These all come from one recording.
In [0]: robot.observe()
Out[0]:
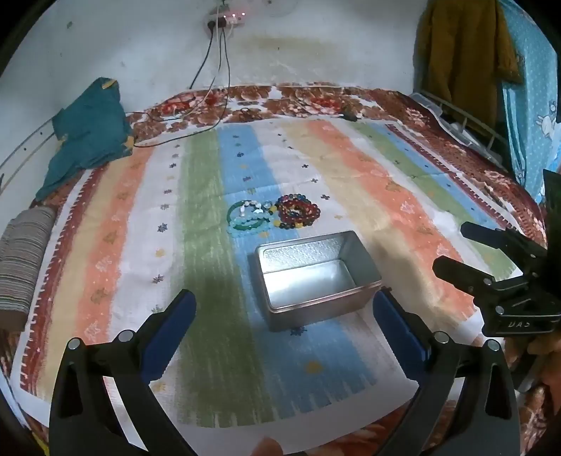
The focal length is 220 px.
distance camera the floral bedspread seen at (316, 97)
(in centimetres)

86.9 centimeters

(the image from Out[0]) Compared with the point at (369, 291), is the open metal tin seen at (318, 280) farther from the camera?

yes

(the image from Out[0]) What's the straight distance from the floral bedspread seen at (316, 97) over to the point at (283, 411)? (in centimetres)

107.9 centimeters

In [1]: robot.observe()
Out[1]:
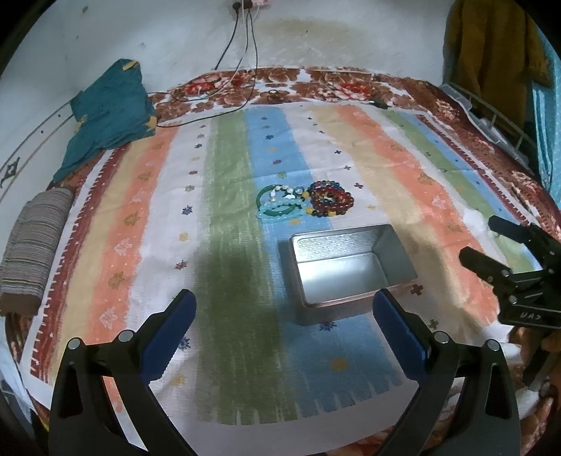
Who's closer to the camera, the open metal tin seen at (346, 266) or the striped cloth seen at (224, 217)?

the open metal tin

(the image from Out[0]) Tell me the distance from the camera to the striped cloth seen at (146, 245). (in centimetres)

33.7 centimeters

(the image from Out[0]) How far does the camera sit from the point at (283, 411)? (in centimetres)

17.7 centimeters

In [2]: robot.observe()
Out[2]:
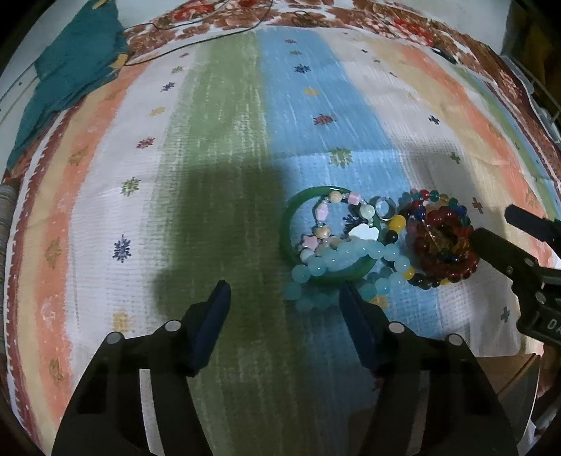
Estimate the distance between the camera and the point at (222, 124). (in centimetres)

19.2 centimeters

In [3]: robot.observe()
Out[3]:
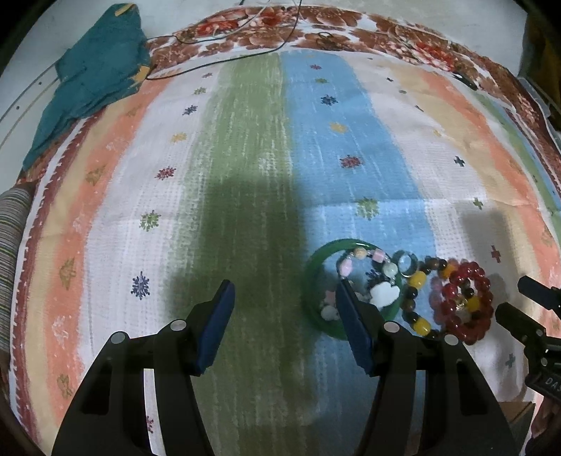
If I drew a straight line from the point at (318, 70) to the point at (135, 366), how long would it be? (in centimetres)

41.3 centimeters

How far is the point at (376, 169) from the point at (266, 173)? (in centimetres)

10.4 centimeters

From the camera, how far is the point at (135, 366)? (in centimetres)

5.6 centimeters

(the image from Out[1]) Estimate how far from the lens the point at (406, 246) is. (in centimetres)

31.3 centimeters

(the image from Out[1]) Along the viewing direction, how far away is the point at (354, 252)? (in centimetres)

30.2 centimeters

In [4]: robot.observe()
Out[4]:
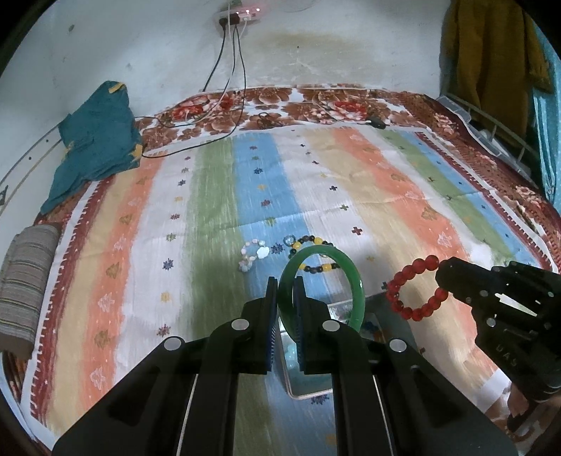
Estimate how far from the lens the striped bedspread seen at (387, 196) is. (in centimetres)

42.8 centimeters

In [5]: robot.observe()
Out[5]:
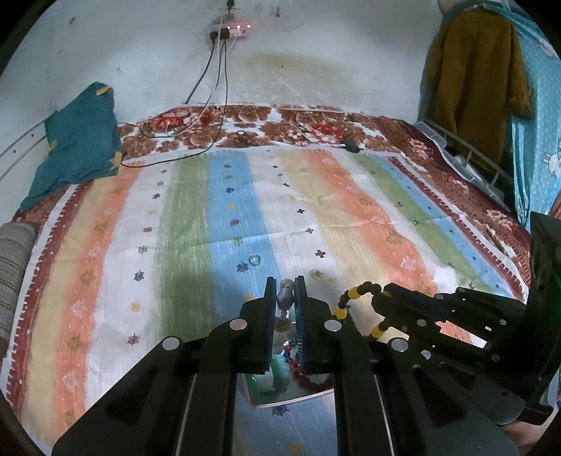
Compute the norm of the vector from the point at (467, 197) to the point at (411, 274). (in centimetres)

67.1 centimeters

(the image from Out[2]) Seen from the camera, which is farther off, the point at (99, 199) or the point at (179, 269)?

the point at (99, 199)

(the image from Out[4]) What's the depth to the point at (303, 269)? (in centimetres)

32.0 centimeters

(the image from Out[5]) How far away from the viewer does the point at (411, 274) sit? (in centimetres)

37.7 centimeters

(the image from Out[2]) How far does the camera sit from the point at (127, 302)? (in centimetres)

12.5 centimeters

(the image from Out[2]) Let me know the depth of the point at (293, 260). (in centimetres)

14.1 centimeters

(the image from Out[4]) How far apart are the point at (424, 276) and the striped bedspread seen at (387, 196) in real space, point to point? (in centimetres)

19.8 centimeters

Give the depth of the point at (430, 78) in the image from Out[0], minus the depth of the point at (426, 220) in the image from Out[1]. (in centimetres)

45.4 centimeters

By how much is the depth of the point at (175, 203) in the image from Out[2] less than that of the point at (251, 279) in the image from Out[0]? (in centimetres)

15.1 centimeters

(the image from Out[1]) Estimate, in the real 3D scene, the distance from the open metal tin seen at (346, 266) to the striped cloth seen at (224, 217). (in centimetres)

21.0 centimeters

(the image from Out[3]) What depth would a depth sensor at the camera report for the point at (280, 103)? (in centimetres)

24.3 centimeters

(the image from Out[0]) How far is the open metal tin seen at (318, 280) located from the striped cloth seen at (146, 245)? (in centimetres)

30.1 centimeters

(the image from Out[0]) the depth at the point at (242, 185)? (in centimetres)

46.4 centimeters

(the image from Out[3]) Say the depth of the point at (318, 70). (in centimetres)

29.2 centimeters

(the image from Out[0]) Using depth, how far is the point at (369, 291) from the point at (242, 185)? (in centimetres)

33.9 centimeters

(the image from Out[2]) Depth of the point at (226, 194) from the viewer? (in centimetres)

16.1 centimeters

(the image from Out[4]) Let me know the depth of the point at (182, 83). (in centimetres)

72.4 centimeters

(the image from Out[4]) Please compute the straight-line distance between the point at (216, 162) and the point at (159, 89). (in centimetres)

60.5 centimeters

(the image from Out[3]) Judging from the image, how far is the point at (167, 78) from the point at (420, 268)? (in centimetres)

52.2 centimeters

